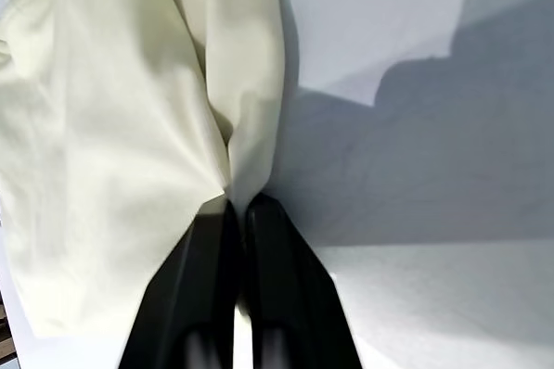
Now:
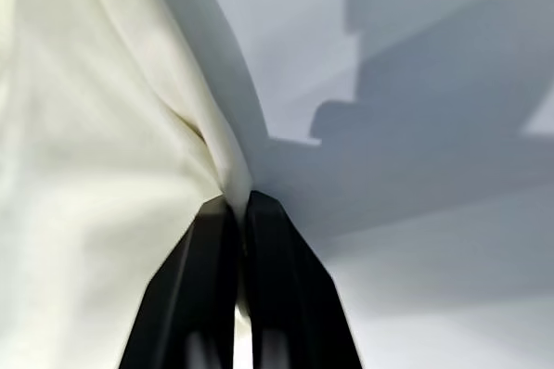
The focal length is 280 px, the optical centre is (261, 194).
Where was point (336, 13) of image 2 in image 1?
out of view
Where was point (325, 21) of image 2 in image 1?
out of view
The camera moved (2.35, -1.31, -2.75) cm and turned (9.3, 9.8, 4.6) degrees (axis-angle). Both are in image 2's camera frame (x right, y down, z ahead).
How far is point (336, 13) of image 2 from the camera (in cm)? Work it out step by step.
Match in image 1: out of view, so can't triangulate
Depth ≈ 7.0 cm
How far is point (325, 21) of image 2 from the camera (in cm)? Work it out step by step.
Match in image 1: out of view, so can't triangulate
Depth ≈ 7.2 cm
